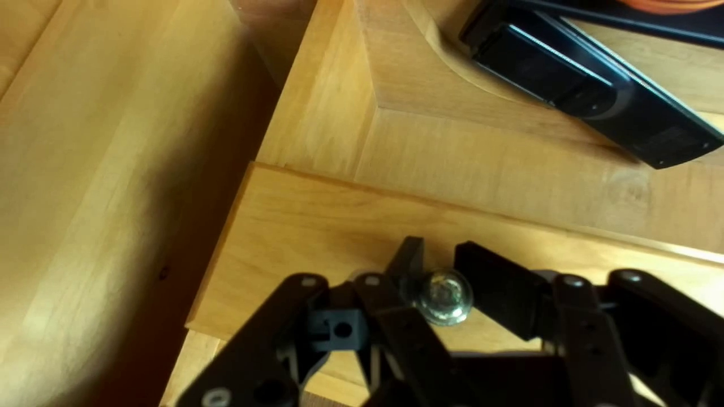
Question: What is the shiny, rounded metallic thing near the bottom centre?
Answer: It looks like a metal knob on the wooden furniture.

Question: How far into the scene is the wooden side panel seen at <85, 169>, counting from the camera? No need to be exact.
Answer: Estimated at 9 in.

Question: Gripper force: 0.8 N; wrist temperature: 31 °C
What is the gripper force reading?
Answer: 0.8 N

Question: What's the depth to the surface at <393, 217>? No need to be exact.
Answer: That's 7 in.

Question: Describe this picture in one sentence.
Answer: A black robotic gripper is closed around a shiny round knob on a piece of light wooden furniture, with some dark objects resting in the upper right.

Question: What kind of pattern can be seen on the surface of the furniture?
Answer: Faint wood grain

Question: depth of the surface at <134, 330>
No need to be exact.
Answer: Estimated at 11 in.

